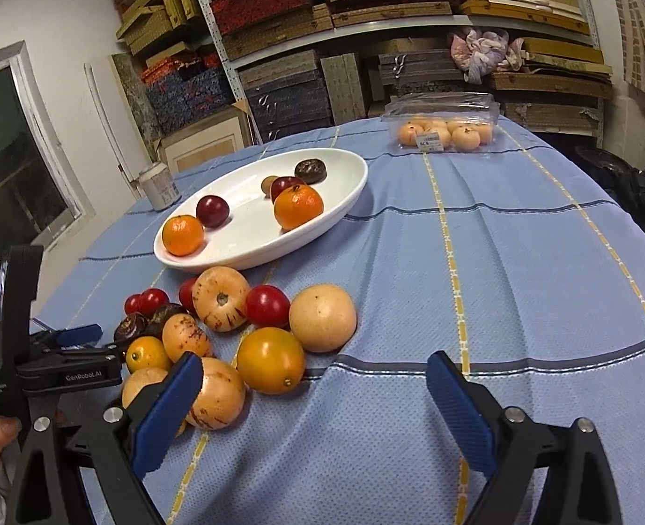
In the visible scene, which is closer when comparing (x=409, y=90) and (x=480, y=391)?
(x=480, y=391)

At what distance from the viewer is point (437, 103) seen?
0.353 m

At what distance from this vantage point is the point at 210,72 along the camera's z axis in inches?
48.13

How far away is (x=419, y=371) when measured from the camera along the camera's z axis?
5.74 inches

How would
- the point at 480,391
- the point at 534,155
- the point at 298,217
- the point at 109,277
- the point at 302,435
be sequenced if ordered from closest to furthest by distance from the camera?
the point at 480,391
the point at 302,435
the point at 298,217
the point at 534,155
the point at 109,277

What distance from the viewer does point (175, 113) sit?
1.392 metres

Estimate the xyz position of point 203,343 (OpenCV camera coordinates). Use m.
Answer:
(-0.078, 0.052, 0.172)

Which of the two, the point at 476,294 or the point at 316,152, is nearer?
the point at 476,294

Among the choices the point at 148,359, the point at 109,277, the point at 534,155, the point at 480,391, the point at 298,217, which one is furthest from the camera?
the point at 109,277

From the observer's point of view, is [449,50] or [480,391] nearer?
[480,391]

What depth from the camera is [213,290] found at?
0.628 feet

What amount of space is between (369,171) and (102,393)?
39.4 centimetres

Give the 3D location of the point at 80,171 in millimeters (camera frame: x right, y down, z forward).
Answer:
(-1220, -486, 1024)

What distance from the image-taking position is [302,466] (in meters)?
0.119

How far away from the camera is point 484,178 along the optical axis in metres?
0.287

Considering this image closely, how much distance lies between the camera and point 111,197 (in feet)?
4.001

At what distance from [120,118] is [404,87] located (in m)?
1.505

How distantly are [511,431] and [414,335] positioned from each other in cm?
10.9

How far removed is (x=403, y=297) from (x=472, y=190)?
16.6 centimetres

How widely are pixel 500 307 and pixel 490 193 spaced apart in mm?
153

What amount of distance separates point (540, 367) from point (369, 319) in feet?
0.375

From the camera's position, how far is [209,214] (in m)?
0.314

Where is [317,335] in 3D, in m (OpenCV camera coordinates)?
(-0.003, 0.041, 0.160)
